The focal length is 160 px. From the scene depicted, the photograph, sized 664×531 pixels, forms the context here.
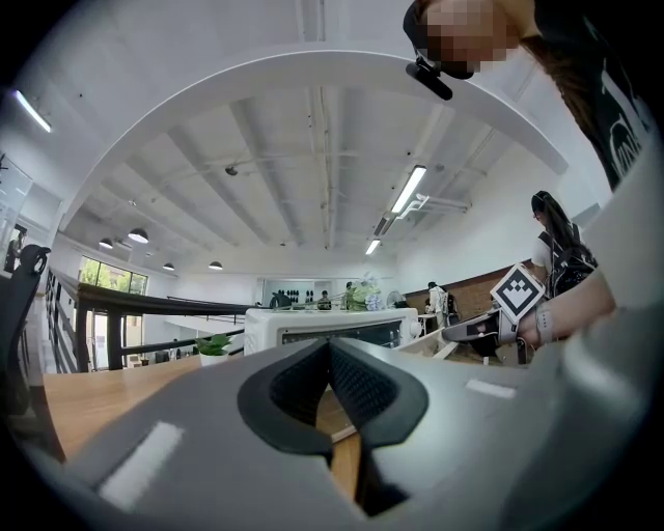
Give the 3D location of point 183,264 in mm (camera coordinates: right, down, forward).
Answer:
(-6676, 128, 5701)

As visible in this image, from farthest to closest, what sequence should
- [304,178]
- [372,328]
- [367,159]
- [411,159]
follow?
[304,178] → [367,159] → [411,159] → [372,328]

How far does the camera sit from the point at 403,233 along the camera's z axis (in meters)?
4.668

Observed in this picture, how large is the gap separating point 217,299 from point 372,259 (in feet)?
21.443

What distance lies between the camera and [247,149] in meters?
2.209

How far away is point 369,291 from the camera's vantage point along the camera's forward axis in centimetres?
37.4

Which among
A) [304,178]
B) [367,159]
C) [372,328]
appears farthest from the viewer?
[304,178]

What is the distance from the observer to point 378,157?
2311 mm

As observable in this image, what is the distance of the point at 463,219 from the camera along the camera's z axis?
2.767m

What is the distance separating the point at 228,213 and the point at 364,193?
402.5 centimetres

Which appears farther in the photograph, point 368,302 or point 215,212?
point 215,212

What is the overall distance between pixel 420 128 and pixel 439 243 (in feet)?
9.622

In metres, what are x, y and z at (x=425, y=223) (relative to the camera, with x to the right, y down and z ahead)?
(2.828, -1.117, 3.981)

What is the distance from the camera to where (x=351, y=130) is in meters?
2.017

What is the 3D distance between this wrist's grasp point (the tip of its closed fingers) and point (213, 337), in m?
0.623

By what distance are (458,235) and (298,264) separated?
531.2 centimetres

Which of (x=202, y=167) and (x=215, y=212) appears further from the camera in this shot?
(x=215, y=212)

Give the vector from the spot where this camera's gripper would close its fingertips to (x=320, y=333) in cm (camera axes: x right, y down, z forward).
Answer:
(-2.0, 6.6, 13.8)

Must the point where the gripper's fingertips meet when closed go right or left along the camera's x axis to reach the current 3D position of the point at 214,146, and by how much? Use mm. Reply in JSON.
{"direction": "left", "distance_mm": 2149}

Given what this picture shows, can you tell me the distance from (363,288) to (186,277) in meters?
8.237

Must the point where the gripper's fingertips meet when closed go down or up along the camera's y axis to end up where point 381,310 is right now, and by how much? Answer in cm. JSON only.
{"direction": "down", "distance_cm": 6.1}

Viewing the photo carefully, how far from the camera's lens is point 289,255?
6.245 m

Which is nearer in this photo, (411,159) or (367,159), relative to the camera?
(411,159)

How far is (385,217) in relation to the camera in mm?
3255

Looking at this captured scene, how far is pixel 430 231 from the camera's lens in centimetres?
406.9

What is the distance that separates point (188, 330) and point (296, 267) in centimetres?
581.3

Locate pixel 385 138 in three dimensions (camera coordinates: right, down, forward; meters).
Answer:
(0.953, -2.040, 2.080)
